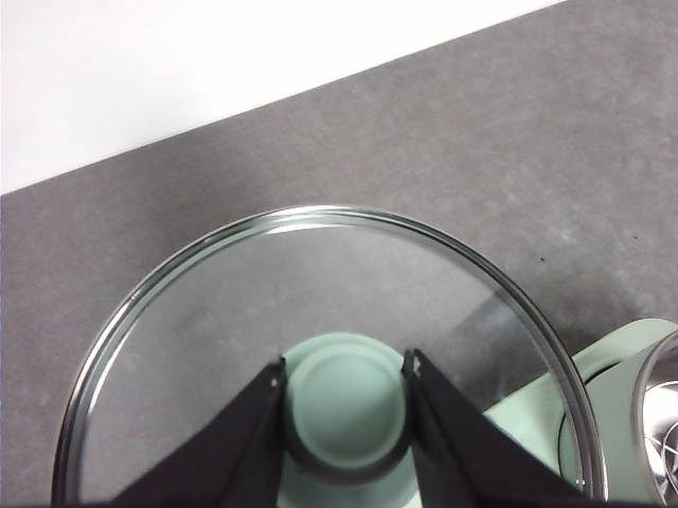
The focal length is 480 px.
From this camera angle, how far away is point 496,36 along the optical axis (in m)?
0.60

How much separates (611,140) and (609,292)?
19.0cm

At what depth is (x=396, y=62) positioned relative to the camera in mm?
569

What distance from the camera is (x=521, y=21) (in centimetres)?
61.9

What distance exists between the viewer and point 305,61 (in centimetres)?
50.2

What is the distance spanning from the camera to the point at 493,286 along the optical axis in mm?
168

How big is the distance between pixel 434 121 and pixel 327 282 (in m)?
0.23

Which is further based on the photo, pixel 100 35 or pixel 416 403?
pixel 100 35

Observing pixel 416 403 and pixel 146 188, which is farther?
pixel 146 188

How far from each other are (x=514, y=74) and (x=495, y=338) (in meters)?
0.34

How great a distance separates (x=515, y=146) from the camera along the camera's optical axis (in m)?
0.52

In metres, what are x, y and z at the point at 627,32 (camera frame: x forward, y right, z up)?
(0.624, 0.363, 0.288)

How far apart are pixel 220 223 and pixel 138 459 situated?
206 mm

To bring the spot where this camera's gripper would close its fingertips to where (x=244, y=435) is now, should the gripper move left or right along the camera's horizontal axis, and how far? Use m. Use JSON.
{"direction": "left", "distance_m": 0.019}

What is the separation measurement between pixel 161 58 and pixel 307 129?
0.16 metres

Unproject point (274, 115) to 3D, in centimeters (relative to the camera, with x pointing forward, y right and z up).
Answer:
(51.6, -7.7, 14.9)

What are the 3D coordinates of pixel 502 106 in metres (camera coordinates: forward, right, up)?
(0.545, 0.175, 0.167)

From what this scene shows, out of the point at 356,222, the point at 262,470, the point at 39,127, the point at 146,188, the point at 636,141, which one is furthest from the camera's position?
the point at 636,141

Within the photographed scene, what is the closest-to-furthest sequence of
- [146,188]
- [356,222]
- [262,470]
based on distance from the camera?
[262,470] → [356,222] → [146,188]

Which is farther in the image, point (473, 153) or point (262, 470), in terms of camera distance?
point (473, 153)

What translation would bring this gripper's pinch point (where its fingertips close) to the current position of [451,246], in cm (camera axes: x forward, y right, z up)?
(5.0, 3.7, 3.3)

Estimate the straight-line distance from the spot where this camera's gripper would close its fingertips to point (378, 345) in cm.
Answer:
1.6

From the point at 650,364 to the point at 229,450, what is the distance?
26.4 centimetres

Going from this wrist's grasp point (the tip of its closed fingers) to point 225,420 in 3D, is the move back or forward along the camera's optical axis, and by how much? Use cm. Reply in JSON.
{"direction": "back", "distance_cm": 3.5}

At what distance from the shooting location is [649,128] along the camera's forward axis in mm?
545

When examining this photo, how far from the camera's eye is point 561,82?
1.870 feet

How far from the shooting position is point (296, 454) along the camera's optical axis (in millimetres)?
100
